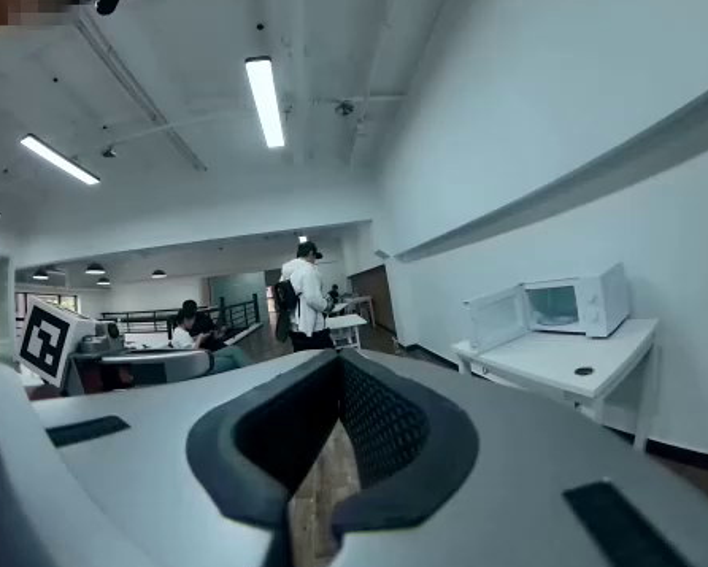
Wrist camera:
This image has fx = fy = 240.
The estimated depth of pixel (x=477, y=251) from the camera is 202 centimetres.
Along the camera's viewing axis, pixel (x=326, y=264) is 546 centimetres out.
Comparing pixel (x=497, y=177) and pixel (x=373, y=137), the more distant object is pixel (x=373, y=137).
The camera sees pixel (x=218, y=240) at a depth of 366 centimetres.
